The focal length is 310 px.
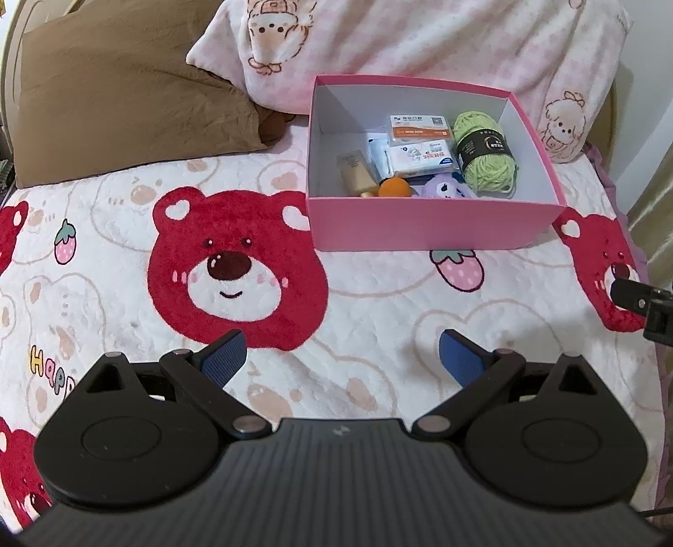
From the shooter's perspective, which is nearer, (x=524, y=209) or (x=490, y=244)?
(x=524, y=209)

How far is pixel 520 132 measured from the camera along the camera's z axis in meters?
0.357

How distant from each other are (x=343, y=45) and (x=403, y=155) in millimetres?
169

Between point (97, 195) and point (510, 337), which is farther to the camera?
point (97, 195)

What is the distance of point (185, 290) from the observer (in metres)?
0.339

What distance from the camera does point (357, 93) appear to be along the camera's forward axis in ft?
1.255

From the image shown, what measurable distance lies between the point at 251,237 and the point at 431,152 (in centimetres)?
24.9

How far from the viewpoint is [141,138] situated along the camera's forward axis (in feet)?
1.263

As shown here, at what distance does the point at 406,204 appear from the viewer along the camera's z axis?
0.282 meters

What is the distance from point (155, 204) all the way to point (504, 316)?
1.594ft

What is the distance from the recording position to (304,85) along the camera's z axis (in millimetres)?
372

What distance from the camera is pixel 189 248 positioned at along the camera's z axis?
1.189 ft

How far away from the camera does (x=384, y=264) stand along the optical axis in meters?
0.366

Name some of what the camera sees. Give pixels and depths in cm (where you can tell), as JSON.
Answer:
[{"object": "orange ball", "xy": [393, 188]}, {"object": "white blanket", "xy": [378, 319], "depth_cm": 33.5}, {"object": "pink box", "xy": [425, 229], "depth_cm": 32.6}]

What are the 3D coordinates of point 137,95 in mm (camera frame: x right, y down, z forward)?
(-304, -250, 351)

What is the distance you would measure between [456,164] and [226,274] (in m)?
0.337

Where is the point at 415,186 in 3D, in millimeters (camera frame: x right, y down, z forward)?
(100, -100, 400)
